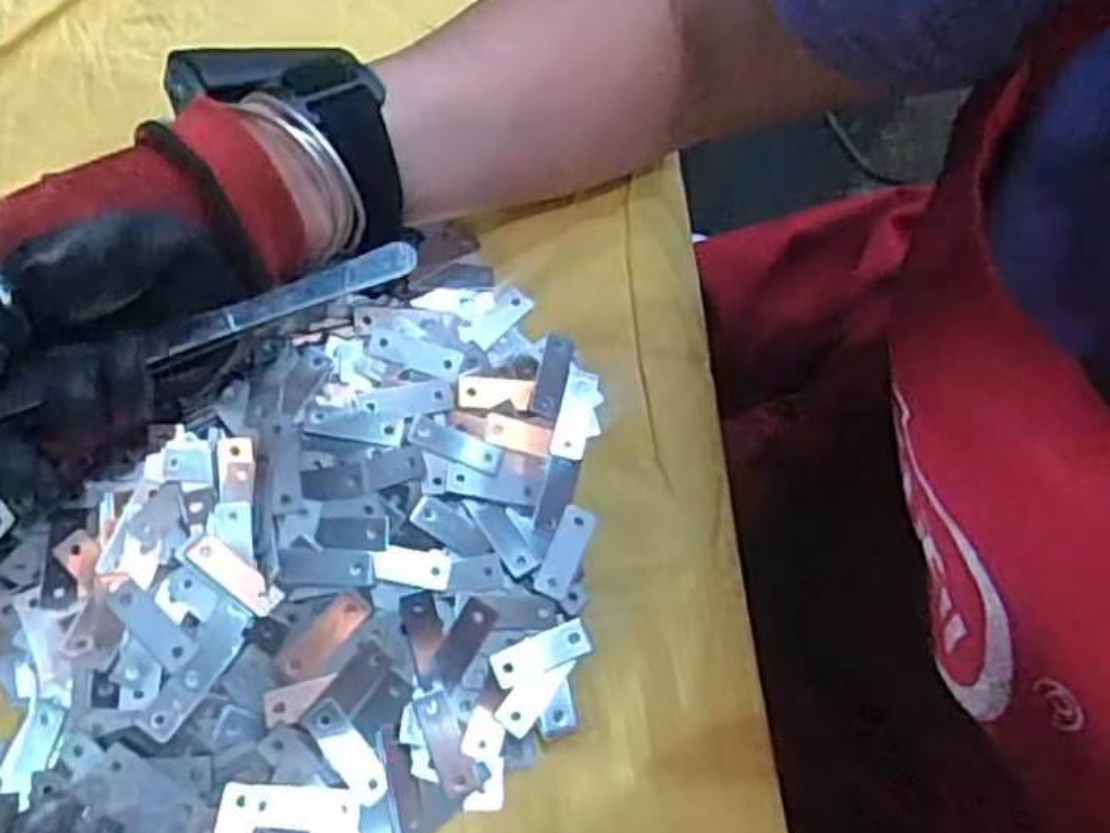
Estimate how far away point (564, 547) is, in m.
0.341
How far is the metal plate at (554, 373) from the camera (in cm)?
37.0
